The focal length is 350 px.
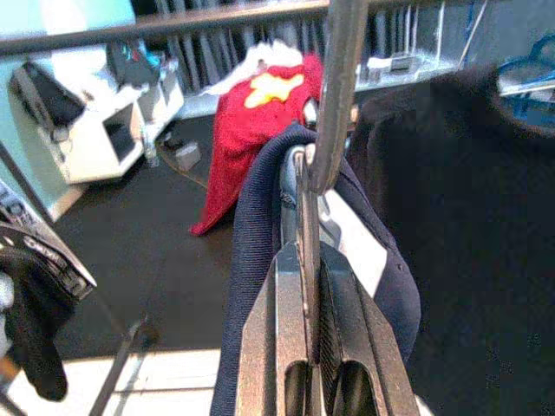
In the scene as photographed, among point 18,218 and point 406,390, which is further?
point 18,218

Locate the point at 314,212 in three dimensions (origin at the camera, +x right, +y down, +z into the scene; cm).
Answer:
(0.9, 0.2, 8.9)

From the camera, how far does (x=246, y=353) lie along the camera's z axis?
68 millimetres

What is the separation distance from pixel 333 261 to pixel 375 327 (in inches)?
0.77

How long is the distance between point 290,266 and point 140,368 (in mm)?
1116

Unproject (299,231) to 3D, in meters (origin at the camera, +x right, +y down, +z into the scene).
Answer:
(0.006, 0.007, 0.091)

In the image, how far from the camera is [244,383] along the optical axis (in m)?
0.06

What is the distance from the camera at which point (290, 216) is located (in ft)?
0.38

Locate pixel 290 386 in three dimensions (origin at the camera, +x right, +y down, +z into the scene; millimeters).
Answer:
(2, 33, 65)

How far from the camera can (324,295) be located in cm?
8.1

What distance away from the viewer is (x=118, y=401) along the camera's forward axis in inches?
37.50

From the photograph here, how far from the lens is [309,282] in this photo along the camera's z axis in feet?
0.28

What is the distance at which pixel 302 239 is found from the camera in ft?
0.29

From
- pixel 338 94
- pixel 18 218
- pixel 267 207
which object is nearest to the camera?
pixel 338 94

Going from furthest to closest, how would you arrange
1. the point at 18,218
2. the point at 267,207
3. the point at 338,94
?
the point at 18,218
the point at 267,207
the point at 338,94

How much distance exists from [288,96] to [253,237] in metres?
1.38

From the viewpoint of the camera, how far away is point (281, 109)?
1394mm

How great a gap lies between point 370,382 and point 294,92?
143.9 centimetres

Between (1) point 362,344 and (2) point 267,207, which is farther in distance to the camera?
(2) point 267,207

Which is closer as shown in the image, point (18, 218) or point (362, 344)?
point (362, 344)

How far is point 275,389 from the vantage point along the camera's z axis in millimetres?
61

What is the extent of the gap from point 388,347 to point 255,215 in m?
0.07
